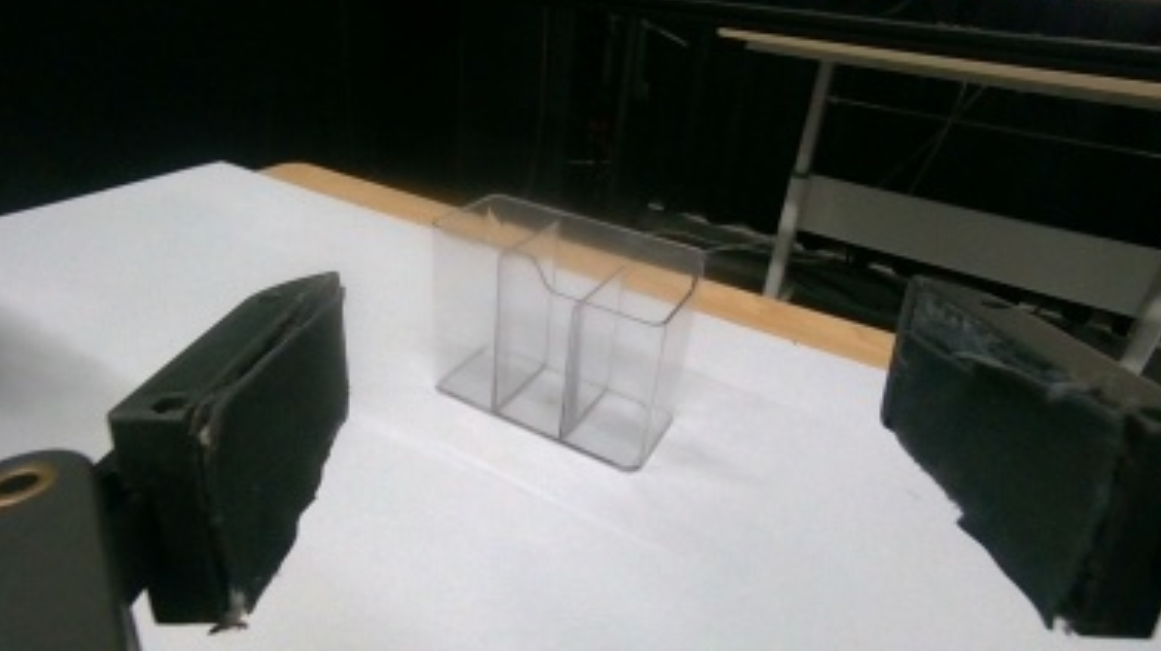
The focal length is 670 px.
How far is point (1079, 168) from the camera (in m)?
1.59
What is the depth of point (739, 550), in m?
0.29
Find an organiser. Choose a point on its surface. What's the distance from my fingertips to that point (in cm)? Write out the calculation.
Where the fingertips would meet: at (601, 319), depth ~ 11.2 cm
Organiser: at (538, 371), depth ~ 33.8 cm
Ahead = object depth - fingertip depth = 33.8 - 11.2 = 22.6 cm
Right of the fingertips ~ -1.4 cm
Down from the fingertips ~ 4.0 cm
Total distance = sqrt(ahead**2 + right**2 + down**2) = sqrt(22.6**2 + (-1.4)**2 + 4.0**2) = 23.0 cm
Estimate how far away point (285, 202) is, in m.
0.62
